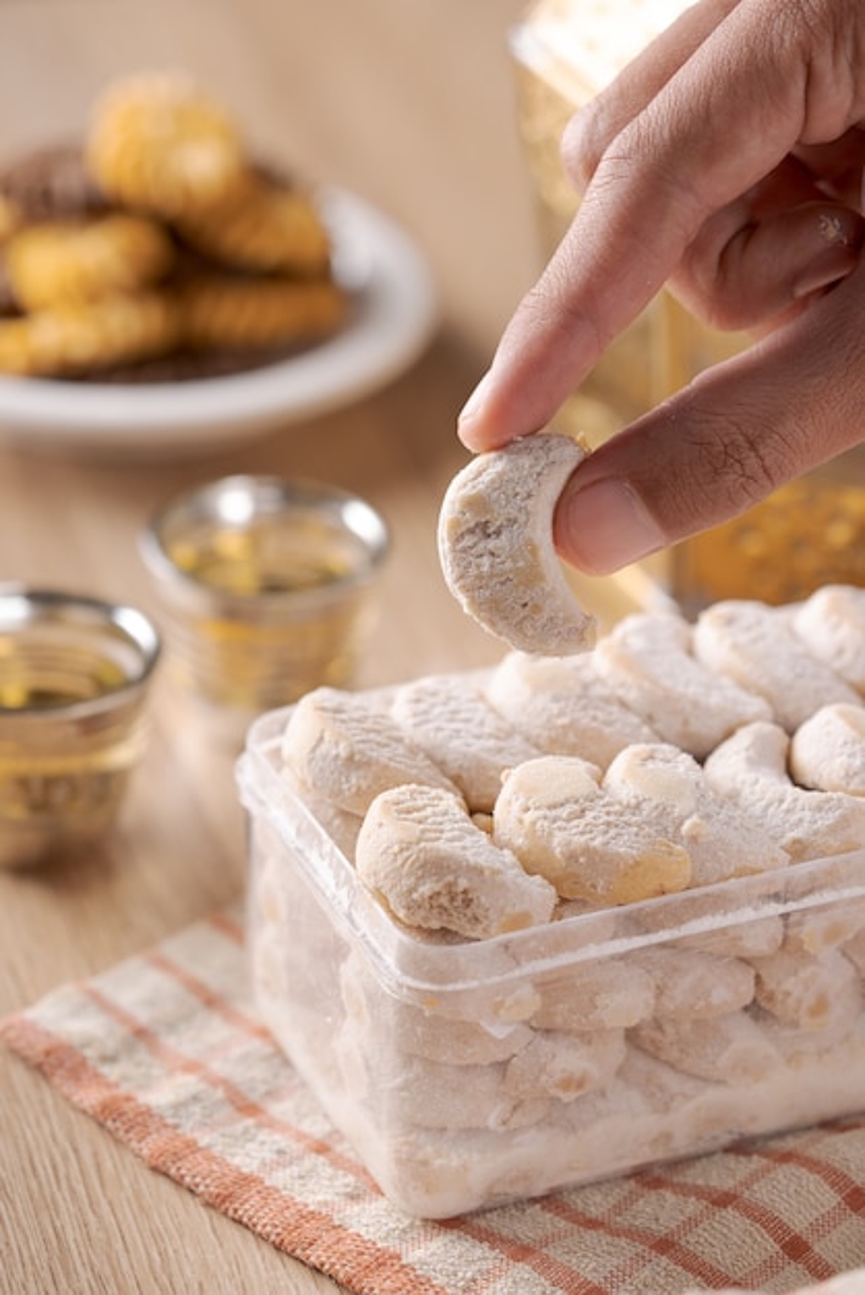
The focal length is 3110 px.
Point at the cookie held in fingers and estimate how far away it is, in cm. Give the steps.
Pixel: (514, 545)
Edges: (501, 449), (528, 650)
Size in the image = √((528 − 501)² + (650 − 449)²) = 203 px
Actual size ≈ 3.7 cm
Distance = focal length × actual size / size in the image = 3110 × 3.7 / 203 = 56.7 cm
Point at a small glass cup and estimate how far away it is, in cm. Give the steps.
Pixel: (265, 586)
Edges: (193, 694), (332, 487)
Size in the image = √((332 − 193)² + (694 − 487)²) = 249 px
Actual size ≈ 6.3 cm
Distance = focal length × actual size / size in the image = 3110 × 6.3 / 249 = 78.7 cm
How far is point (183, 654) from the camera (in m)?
0.788
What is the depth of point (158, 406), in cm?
90.1
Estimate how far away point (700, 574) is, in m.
0.805
